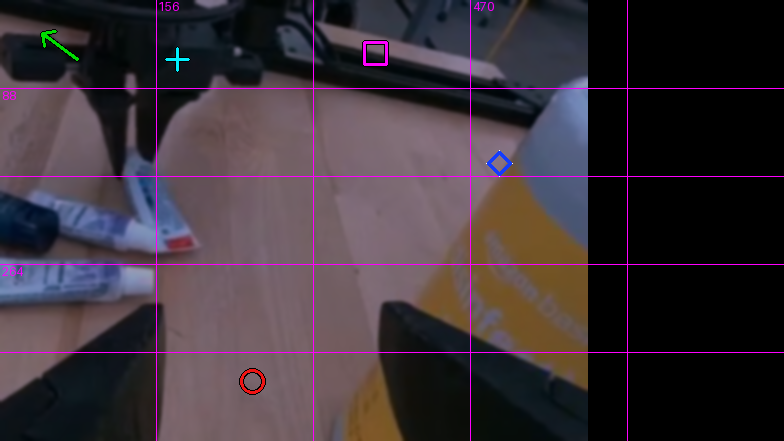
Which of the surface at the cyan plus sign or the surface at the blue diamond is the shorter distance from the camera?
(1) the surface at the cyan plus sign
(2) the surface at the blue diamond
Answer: 1
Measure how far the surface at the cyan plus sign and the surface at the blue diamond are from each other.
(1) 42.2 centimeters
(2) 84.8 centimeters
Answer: 1
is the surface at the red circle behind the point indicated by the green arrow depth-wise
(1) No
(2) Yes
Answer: 1
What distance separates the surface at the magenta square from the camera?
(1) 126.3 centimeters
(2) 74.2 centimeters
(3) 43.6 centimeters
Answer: 2
